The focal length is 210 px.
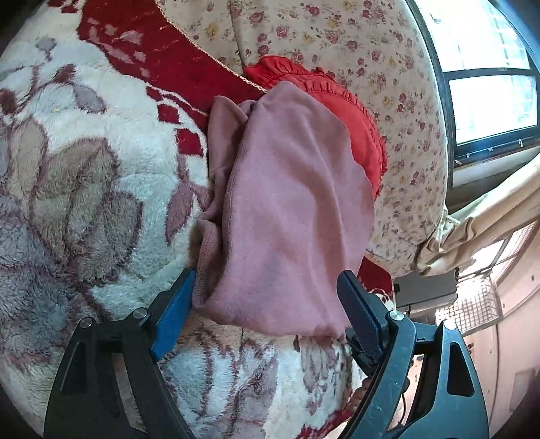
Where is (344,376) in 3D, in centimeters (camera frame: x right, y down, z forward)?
(14.8, 30.0, 29.6)

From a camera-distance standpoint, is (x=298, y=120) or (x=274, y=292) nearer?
(x=274, y=292)

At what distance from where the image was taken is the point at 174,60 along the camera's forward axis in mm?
155

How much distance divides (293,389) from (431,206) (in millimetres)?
770

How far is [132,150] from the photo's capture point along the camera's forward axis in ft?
0.335

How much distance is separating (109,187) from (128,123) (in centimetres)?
5.1

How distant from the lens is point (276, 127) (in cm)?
20.1

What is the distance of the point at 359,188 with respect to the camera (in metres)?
0.300

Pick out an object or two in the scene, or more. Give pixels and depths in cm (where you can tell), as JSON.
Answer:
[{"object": "dusty-pink garment", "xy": [290, 203], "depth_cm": 20.0}, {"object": "window", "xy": [489, 101]}, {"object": "red ruffled garment", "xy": [358, 115], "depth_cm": 29.3}, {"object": "fluffy flowered blanket", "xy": [84, 176]}]

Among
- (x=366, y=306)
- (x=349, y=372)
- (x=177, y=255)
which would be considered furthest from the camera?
(x=349, y=372)

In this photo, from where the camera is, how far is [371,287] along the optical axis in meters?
0.651

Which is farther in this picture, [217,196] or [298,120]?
[298,120]

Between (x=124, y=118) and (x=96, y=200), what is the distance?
2.48 inches

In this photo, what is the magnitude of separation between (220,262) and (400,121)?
529mm

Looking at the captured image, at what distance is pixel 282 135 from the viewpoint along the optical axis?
8.10 inches

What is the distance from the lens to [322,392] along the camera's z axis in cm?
21.1

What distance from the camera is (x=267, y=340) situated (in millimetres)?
142

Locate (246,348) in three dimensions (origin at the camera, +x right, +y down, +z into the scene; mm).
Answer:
(-14, 88, 123)
